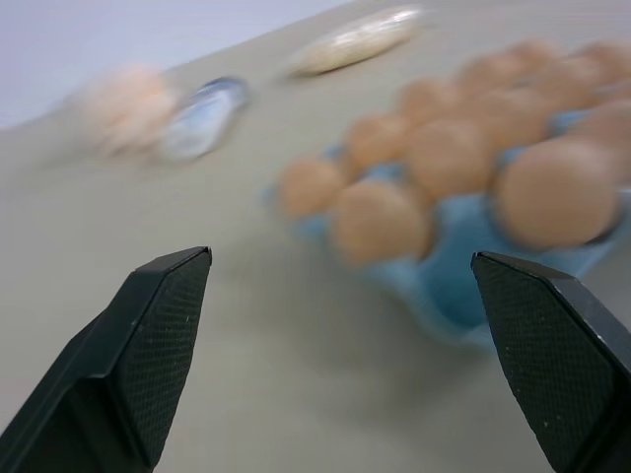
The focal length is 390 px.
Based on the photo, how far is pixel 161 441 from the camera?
7.1 centimetres

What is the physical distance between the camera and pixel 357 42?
452 millimetres

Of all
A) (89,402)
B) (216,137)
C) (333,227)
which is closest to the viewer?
(89,402)

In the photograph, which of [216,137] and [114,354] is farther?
[216,137]

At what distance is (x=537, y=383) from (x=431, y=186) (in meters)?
0.12

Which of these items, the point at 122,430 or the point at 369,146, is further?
the point at 369,146

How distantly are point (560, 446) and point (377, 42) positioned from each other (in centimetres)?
48.0

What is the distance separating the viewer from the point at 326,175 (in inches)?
7.86

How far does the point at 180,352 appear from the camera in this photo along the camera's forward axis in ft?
0.27

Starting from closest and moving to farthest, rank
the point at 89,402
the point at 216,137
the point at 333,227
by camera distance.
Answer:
the point at 89,402
the point at 333,227
the point at 216,137

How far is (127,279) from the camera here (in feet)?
0.24

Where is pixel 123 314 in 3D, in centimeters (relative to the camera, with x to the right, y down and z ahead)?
(-3.2, 1.3, 6.5)

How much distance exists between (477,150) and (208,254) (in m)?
0.13

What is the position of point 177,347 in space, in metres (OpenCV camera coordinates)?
(-0.028, 0.022, 0.079)

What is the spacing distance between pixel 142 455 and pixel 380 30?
500mm

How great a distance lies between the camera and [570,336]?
0.07 metres

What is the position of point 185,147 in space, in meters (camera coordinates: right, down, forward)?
(-0.118, -0.083, 0.352)

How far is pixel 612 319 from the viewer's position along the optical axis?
2.56 inches

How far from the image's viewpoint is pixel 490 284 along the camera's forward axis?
0.10m

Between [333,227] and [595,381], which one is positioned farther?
[333,227]

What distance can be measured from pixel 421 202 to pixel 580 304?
4.18 inches

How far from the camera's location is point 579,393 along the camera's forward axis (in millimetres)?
63
